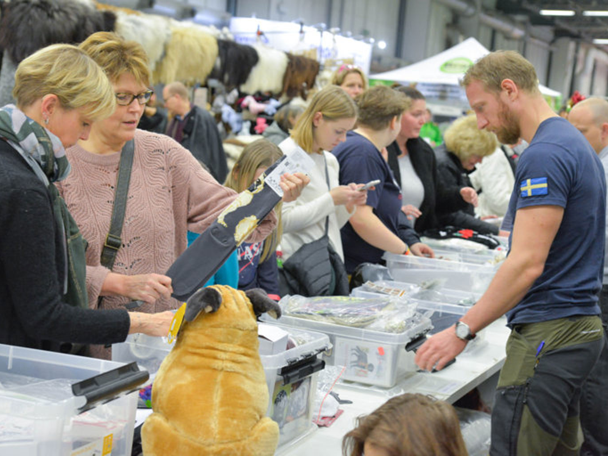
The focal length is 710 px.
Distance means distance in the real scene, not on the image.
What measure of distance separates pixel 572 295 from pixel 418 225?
1.99m

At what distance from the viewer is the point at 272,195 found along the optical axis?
1.69m

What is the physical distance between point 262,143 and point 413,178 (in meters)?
1.27

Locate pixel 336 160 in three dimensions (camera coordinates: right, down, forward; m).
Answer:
(0.13, -0.28, 2.92)

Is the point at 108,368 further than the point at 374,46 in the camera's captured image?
No

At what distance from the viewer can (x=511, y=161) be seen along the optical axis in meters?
5.12

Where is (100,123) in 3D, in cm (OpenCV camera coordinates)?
(-51, -26, 179)

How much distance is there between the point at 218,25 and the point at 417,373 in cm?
665

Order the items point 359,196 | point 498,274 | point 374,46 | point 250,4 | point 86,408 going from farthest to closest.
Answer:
point 374,46 → point 250,4 → point 359,196 → point 498,274 → point 86,408

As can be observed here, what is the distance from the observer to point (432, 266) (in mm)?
3002

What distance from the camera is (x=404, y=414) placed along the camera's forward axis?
1.13m

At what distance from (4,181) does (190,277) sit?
1.74ft

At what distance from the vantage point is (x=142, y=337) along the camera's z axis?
161 centimetres

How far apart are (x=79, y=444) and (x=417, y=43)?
12.7 m

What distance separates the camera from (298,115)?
440 cm

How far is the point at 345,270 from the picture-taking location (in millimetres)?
2787

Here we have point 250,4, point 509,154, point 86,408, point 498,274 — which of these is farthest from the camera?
point 250,4

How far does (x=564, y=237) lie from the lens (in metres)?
1.79

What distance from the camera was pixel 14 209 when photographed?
4.23ft

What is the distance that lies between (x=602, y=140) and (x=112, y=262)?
241 cm

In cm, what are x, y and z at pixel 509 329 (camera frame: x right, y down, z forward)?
(83, 41, 283)

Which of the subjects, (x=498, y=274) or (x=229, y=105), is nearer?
(x=498, y=274)

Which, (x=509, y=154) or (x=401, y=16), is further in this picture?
(x=401, y=16)
